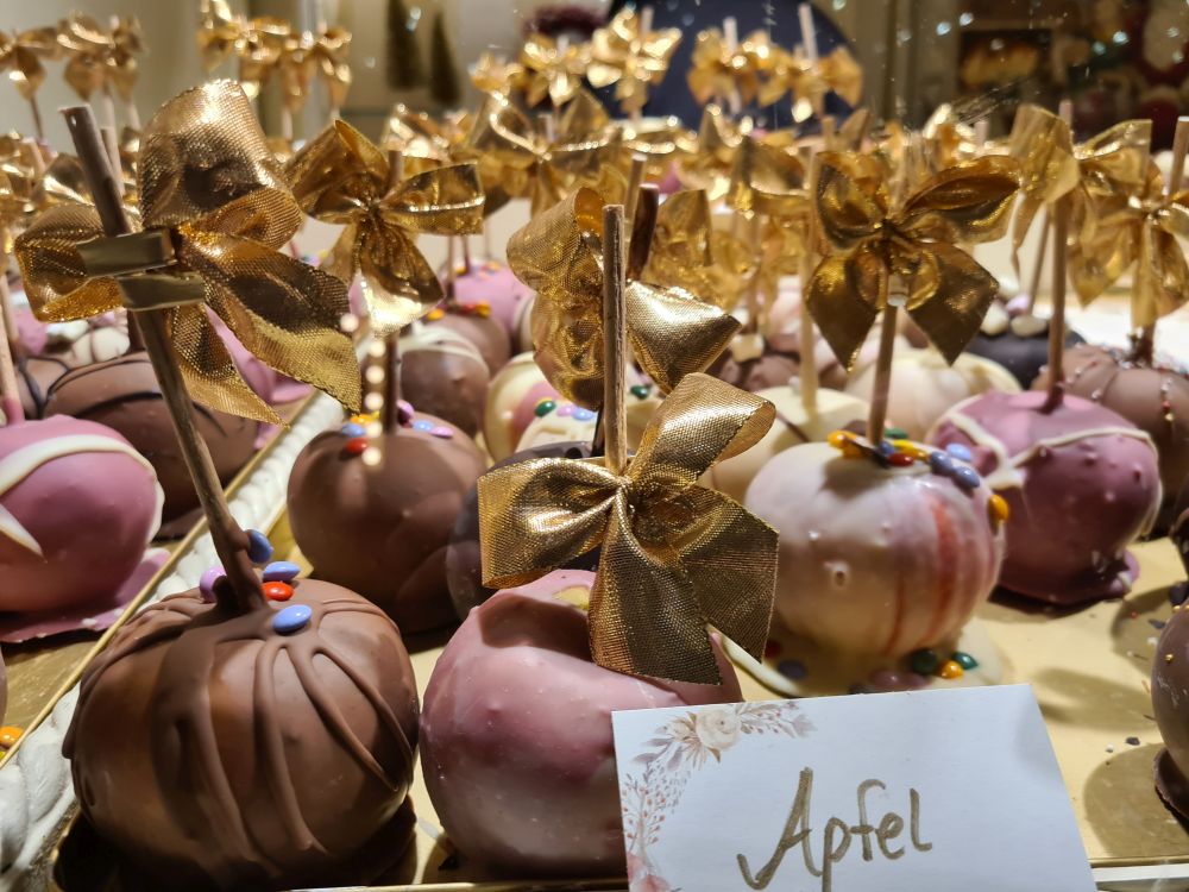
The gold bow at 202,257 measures 7.1 centimetres across.
